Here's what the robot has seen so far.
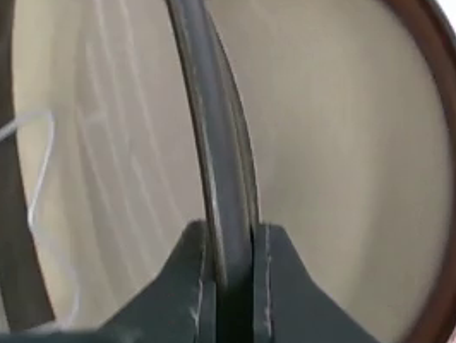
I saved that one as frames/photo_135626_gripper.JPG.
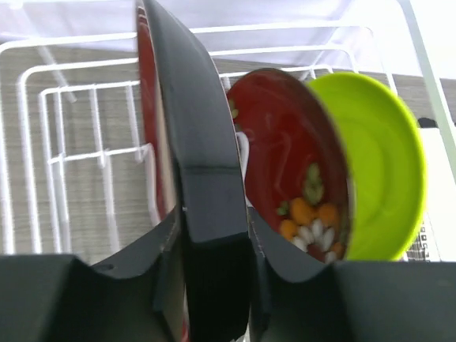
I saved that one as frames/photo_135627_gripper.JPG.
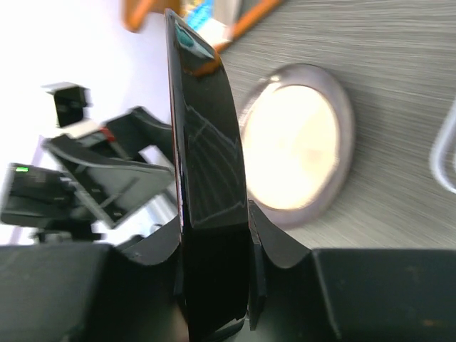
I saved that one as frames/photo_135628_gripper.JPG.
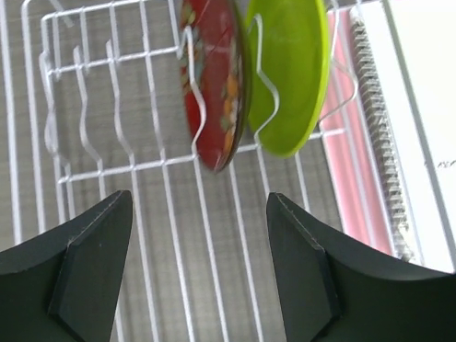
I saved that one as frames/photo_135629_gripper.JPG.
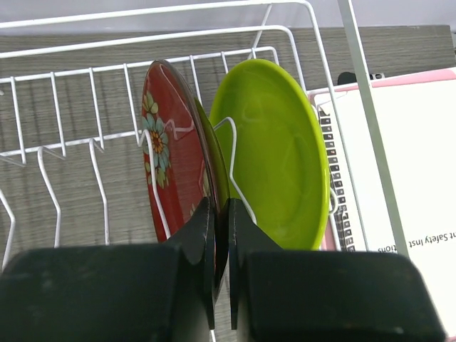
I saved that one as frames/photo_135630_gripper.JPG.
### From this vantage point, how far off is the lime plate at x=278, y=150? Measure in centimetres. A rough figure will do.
about 18 cm

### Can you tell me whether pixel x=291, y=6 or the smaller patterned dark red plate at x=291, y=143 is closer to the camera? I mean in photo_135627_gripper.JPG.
the smaller patterned dark red plate at x=291, y=143

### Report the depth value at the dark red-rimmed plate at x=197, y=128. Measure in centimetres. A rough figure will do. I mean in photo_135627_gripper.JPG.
about 10 cm

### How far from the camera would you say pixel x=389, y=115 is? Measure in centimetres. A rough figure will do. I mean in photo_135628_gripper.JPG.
about 30 cm

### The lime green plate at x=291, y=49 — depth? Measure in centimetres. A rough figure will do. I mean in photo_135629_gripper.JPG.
about 26 cm

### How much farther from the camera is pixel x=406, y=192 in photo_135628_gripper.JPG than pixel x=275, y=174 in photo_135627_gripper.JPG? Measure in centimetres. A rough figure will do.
9 cm

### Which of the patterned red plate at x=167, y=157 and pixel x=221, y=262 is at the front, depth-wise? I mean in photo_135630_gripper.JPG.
pixel x=221, y=262

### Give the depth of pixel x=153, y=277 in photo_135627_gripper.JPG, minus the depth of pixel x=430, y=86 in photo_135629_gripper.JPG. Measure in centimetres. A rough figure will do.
-27 cm

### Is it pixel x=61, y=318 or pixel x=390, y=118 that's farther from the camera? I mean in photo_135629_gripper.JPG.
pixel x=390, y=118

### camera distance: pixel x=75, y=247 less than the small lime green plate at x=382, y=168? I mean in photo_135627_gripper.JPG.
no

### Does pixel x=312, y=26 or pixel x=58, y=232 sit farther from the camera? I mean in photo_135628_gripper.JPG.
pixel x=312, y=26

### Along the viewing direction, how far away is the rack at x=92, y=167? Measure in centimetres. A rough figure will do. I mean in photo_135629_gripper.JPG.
about 35 cm

